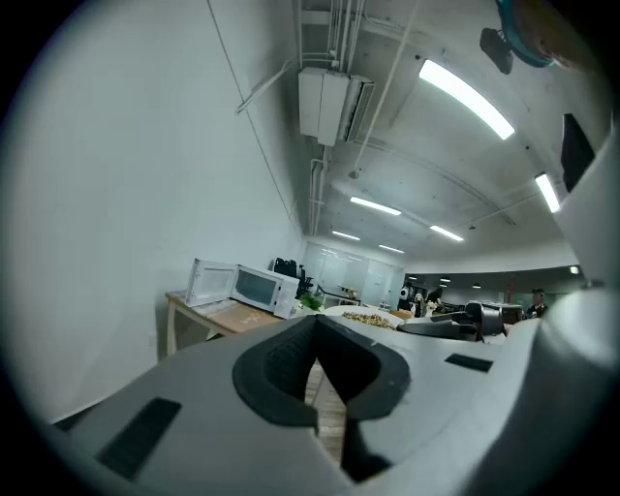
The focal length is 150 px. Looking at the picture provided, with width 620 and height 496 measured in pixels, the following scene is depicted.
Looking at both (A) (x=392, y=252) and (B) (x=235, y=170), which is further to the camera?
(A) (x=392, y=252)

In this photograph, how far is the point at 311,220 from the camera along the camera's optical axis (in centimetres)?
468.2

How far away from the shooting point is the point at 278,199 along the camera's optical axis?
227.6cm

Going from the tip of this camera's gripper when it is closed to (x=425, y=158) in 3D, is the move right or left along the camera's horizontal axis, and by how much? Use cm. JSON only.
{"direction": "right", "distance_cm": 196.1}

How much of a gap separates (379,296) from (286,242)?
441.4 cm

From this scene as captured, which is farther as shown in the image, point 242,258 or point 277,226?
point 277,226

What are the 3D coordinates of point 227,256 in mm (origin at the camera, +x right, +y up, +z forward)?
(-837, -99, 1330)

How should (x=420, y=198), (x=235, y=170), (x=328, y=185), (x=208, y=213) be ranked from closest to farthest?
(x=208, y=213)
(x=235, y=170)
(x=420, y=198)
(x=328, y=185)

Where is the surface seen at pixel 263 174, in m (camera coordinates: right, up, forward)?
(-0.562, 0.824, 1.544)

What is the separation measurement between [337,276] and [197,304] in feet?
18.020

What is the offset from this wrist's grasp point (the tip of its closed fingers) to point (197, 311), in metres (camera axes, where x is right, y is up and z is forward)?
(-0.568, -0.266, 0.464)

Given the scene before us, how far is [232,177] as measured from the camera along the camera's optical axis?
106.4 cm

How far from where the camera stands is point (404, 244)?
18.597ft

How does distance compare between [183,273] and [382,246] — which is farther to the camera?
[382,246]

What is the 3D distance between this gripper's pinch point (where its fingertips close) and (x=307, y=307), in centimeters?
97.3

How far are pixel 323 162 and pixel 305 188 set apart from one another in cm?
174.7

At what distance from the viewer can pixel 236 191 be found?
118.3 centimetres

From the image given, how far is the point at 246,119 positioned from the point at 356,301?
3166mm

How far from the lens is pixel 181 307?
0.575 m

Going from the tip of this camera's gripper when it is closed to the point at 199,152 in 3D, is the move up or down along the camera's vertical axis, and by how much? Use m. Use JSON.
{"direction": "up", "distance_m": 0.611}

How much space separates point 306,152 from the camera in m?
2.680

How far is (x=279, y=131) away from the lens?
1.509 m

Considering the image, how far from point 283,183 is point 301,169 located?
1076 millimetres

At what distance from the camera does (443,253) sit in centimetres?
478.7

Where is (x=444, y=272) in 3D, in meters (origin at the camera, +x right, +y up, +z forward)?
(5.137, -1.029, 4.507)

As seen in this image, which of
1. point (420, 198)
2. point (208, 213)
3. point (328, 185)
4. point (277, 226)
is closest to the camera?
point (208, 213)

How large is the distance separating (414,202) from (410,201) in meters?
0.139
